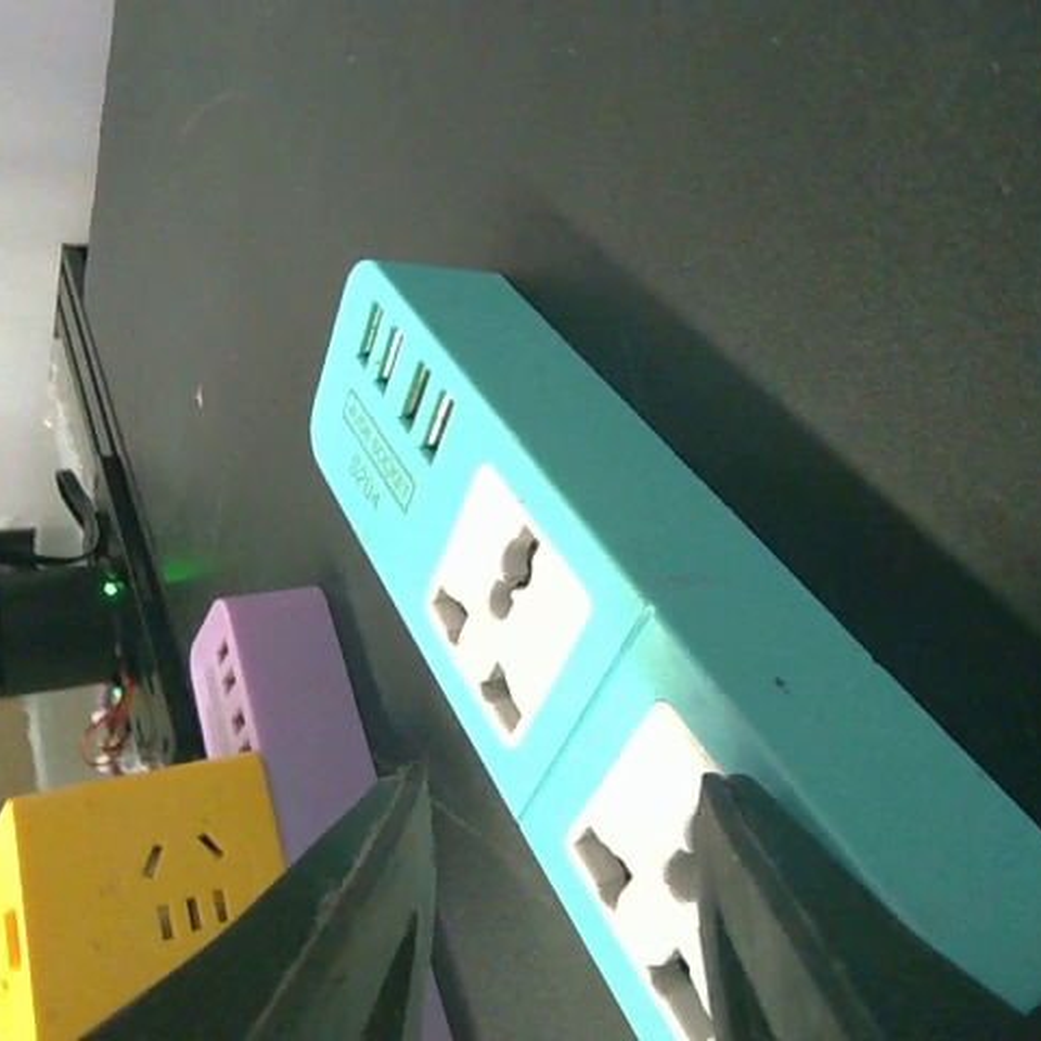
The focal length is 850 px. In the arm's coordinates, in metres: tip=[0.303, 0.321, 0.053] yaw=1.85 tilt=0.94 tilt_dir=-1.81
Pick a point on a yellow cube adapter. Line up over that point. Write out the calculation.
Yellow cube adapter: pixel (113, 877)
Where the gripper would land: (666, 786)
Error right in the image ≈ -0.137 m
Error up in the image ≈ -0.050 m
Image right, in the arm's axes = (cos(yaw), sin(yaw)) = (cos(1.85), sin(1.85)) = (-0.276, 0.961)
Image up, in the arm's axes = (-sin(yaw), cos(yaw)) = (-0.961, -0.276)
Move = error right × image right + error up × image up = -0.137 × (-0.276, 0.961) + (-0.050) × (-0.961, -0.276) = (0.086, -0.118) m
Target = tip + move = (0.303, 0.321) + (0.086, -0.118) = (0.389, 0.203) m
Distance to move = √(0.086² + (-0.118)²) = 0.146 m
Lined up already (within 0.02 m)? 0.146 ≥ 0.02, so no
